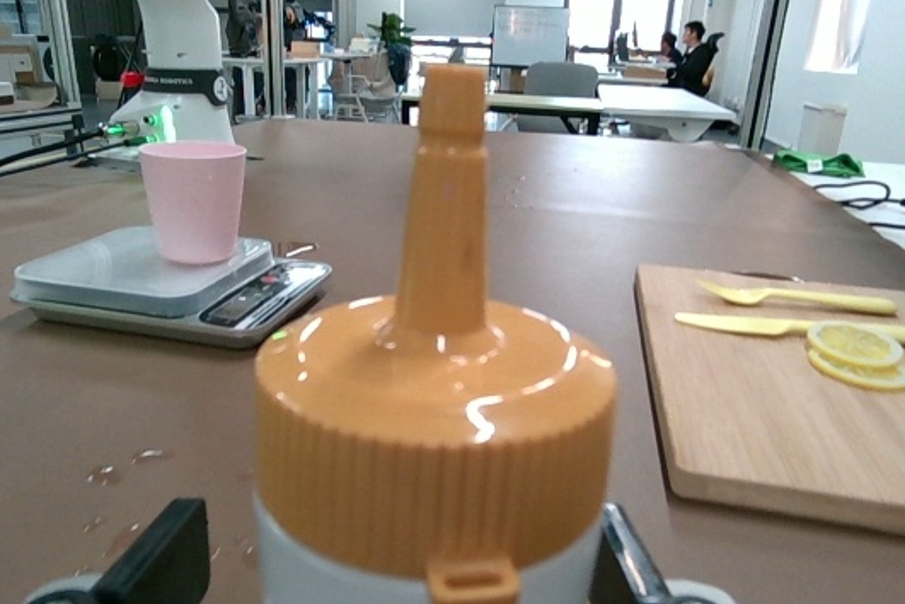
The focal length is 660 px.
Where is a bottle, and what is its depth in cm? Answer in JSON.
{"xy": [437, 442], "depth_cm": 7.9}
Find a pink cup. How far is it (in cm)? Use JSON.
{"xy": [193, 198], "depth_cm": 47.1}
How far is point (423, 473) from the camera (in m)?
0.079
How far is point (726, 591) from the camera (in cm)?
26.7
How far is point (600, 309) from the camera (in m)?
0.553
